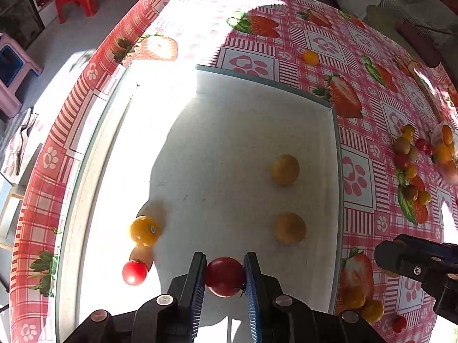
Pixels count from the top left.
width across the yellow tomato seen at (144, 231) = 0.023 m
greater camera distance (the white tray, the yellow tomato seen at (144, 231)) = the white tray
